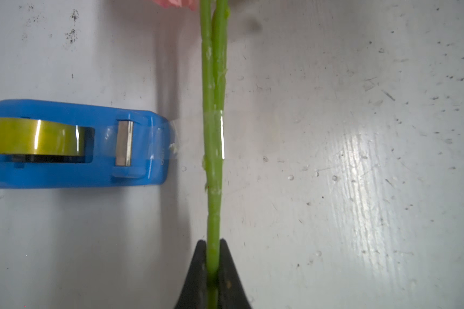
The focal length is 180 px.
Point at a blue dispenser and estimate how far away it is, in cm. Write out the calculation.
Position in the image: (64, 143)
Edges: (69, 103), (69, 187)
Size in pixels = 187 - 103 = 84 px
Actual size ≈ 5.2 cm
Distance = focal length * actual size / size in pixels = 180 * 5.2 / 84 = 11.1 cm
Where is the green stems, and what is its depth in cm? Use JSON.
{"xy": [213, 182], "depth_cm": 7.3}
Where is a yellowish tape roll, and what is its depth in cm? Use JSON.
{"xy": [34, 138], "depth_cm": 10.0}
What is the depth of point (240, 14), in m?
0.152
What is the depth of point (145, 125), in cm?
11.9
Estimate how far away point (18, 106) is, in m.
0.113
